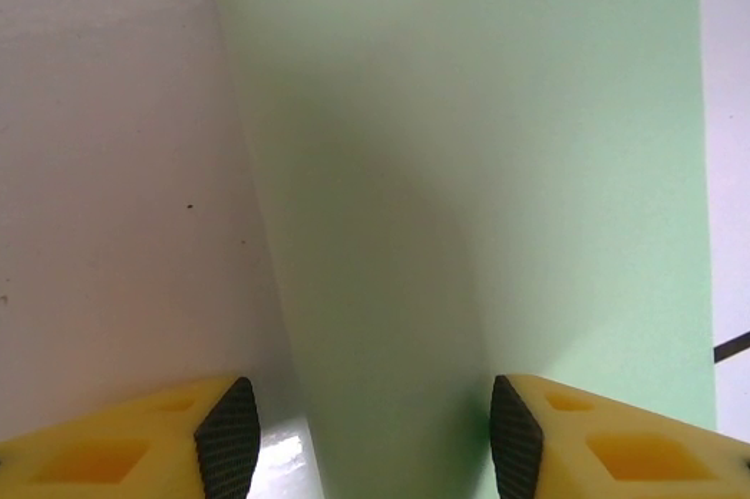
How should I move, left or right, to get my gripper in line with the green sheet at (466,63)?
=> Right
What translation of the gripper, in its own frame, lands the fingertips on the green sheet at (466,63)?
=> 1.6 cm to the right, 4.9 cm up and 2.7 cm forward
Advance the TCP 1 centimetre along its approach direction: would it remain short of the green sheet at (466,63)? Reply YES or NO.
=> YES
